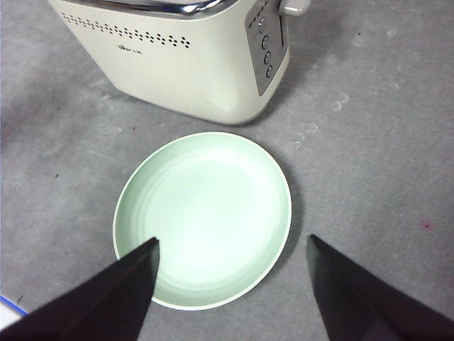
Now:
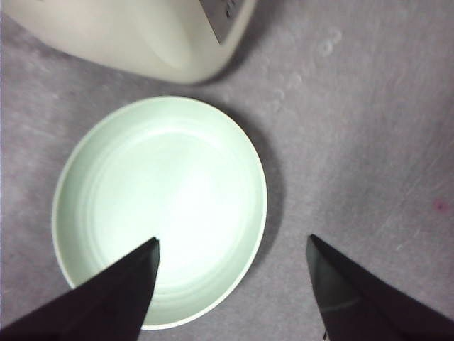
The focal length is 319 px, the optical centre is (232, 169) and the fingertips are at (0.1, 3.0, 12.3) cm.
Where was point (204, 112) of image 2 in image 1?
[244, 144]
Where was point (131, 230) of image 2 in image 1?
[174, 234]
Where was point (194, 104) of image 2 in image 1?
[236, 138]
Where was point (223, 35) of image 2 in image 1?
[262, 89]
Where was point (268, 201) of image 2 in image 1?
[292, 214]
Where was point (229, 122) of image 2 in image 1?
[264, 152]
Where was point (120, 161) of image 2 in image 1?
[171, 180]
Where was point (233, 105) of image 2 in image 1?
[263, 143]
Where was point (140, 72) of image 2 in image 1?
[193, 113]
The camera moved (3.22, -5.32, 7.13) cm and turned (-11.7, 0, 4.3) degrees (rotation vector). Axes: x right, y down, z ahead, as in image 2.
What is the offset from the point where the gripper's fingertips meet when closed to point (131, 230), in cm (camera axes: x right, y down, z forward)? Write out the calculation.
Match in image 1: (174, 234)
Lens distortion: small
Corrected for the turn = (174, 234) rotated by (11.7, 0, -4.3) degrees = (178, 172)
Disparity in y = 172 - 230 = -58 px
Pixels from centre = 172 - 169 = 3 px
Depth = (focal length * move down - pixels from centre * move ahead) / disparity = (319 * (-5.32) - 3 * 7.13) / (-58) = (-1697.08 - 21.39) / (-58) = -1718.47 / (-58) = 29.6 cm
Right of the camera = (x - centre x) * depth / focal length = (131 - 232) * 29.6 / 319 = -9.4 cm
Down from the camera = (y - centre y) * depth / focal length = (230 - 169) * 29.6 / 319 = 5.7 cm
From the fingertips = (right, down, depth) - fingertips = (-9.4, 5.7, 29.6) - (0.1, 3.0, 12.3) = (-9.5, 2.7, 17.3) cm
Is that point where the fingertips would close? no
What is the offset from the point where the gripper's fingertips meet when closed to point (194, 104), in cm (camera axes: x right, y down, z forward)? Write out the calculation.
Match in image 1: (236, 138)
Lens distortion: small
Corrected for the turn = (236, 138) rotated by (11.7, 0, -4.3) degrees = (231, 70)
Disparity in x = 231 - 194 = 37 px
Pixels from centre = 231 - 232 = -1 px
Depth = (focal length * move right - pixels from centre * move ahead) / disparity = (319 * 3.22 - (-1) * 7.13) / 37 = (1027.18 - (-7.13)) / 37 = 1034.31 / 37 = 28.0 cm
Right of the camera = (x - centre x) * depth / focal length = (194 - 232) * 28.0 / 319 = -3.3 cm
Down from the camera = (y - centre y) * depth / focal length = (104 - 169) * 28.0 / 319 = -5.7 cm
From the fingertips = (right, down, depth) - fingertips = (-3.3, -5.7, 28.0) - (0.1, 3.0, 12.3) = (-3.4, -8.7, 15.7) cm
Is that point where the fingertips would close? no
